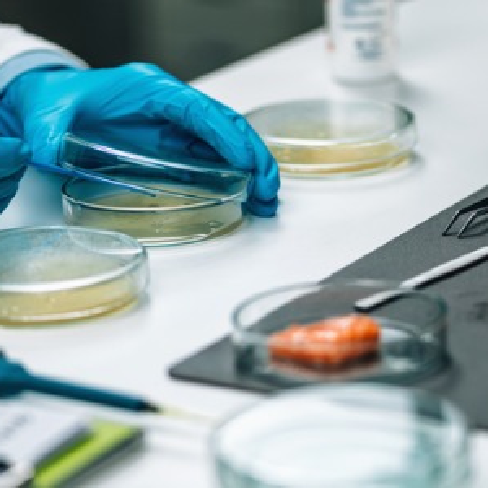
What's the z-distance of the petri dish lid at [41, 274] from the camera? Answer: 100.8 cm
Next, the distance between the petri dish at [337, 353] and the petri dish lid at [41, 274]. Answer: 17.7 cm
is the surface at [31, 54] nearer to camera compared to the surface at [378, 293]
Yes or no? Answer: No
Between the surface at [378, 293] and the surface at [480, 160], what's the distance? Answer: 25.4 cm
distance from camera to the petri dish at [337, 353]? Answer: 89.6 cm
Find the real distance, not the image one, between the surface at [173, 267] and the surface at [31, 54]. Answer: 24.2 cm
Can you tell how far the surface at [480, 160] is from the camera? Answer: 120.0 cm
